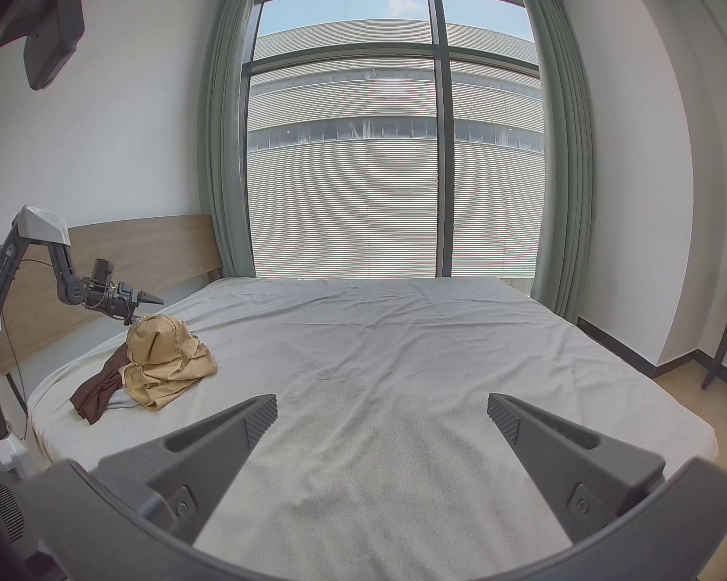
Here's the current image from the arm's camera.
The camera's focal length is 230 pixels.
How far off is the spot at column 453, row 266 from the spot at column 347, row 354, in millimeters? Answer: 1108 millimeters
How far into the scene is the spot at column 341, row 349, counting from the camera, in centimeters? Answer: 68.7 centimeters
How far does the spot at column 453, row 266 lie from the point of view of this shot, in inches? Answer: 58.0 inches
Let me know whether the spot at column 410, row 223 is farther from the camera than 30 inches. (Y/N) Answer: Y
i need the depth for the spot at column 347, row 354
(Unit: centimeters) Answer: 65.7 centimeters
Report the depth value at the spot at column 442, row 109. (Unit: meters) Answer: 1.158 meters
